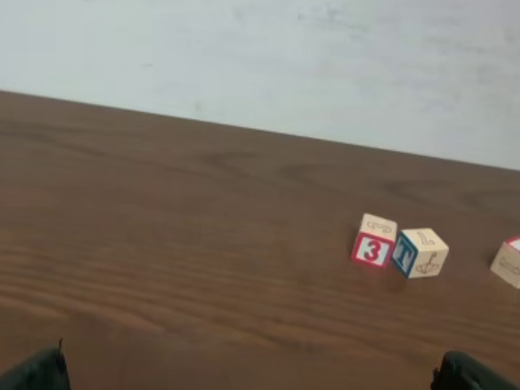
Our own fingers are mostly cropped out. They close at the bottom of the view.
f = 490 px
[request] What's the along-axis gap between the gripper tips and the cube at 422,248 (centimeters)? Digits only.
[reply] 26.1
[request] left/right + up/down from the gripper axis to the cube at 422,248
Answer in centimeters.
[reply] right by 13.4, down by 13.1
